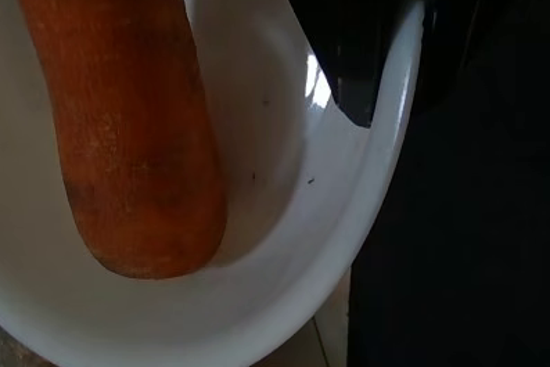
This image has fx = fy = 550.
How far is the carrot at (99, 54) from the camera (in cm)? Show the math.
Physical size ≈ 2.9 cm
Edges: (43, 70), (191, 30)
Size in the image = √((191 − 43)² + (70 − 30)²) = 153 px
Distance from the camera = focal length × physical size / size in the image = 550 × 2.9 / 153 = 10.4 cm
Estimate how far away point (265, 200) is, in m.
0.13
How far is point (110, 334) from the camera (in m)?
0.11
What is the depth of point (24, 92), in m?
0.14
